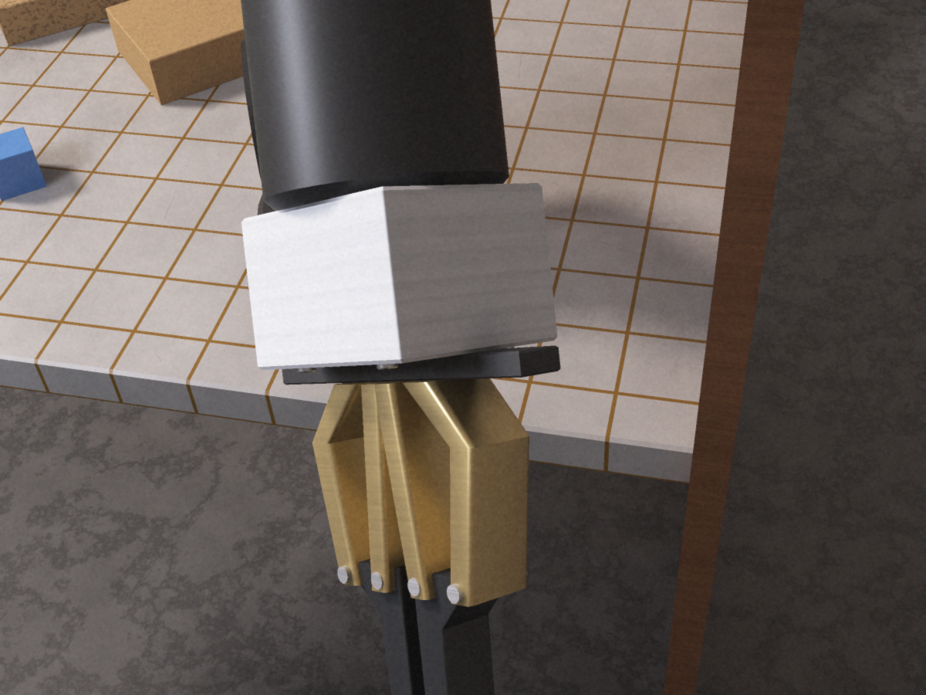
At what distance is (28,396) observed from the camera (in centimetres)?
193.2

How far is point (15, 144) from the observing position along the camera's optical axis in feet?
2.662

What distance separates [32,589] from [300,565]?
373mm

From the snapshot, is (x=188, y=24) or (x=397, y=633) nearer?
(x=397, y=633)

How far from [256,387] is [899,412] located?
136.6 cm

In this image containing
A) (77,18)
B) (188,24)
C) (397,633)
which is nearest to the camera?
(397,633)

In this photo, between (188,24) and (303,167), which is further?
(188,24)

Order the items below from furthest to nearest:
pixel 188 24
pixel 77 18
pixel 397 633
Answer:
1. pixel 77 18
2. pixel 188 24
3. pixel 397 633

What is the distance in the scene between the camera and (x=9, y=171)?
80.8cm

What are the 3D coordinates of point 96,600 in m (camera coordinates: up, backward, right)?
(-0.348, -1.647, -0.503)

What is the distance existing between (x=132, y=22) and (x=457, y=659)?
0.731 m

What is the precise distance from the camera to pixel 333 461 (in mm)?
322

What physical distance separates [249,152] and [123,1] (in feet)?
0.795

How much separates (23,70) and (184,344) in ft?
1.189

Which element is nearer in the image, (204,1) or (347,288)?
(347,288)

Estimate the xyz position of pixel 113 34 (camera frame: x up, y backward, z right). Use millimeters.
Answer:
(245, -939, -274)

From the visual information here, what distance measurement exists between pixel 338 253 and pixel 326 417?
57 millimetres

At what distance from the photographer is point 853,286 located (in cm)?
200.6

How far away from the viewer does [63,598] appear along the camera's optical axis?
1.652m

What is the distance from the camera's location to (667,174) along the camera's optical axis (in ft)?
2.620

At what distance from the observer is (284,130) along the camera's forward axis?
0.931 ft

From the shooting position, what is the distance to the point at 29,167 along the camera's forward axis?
814mm

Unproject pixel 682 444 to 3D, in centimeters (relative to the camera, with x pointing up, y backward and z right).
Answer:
(-5.1, -63.4, 11.6)
